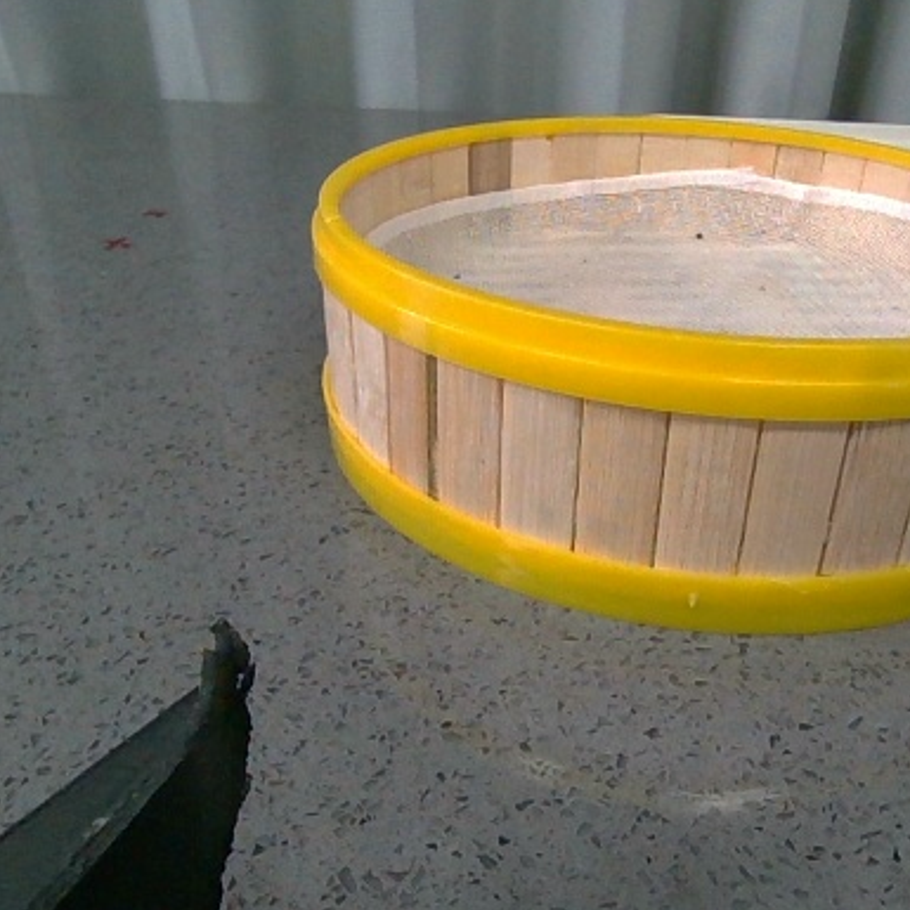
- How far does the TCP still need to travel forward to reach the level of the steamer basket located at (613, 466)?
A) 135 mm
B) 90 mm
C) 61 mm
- B
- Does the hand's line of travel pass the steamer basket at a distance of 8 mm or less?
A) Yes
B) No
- B
